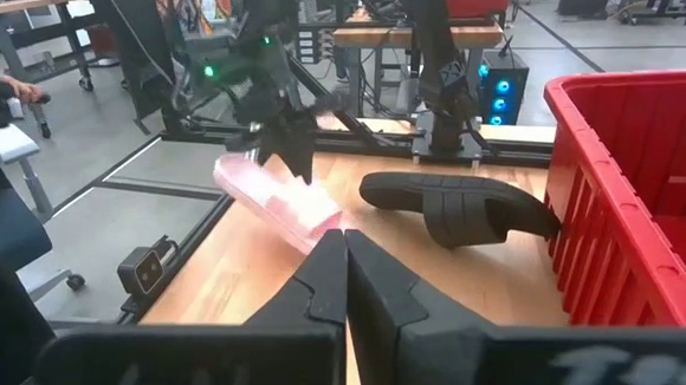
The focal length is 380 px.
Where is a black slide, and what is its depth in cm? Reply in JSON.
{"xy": [474, 207], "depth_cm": 45.0}
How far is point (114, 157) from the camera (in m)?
2.950
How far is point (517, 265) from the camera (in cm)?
49.7
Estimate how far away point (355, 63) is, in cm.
213.4
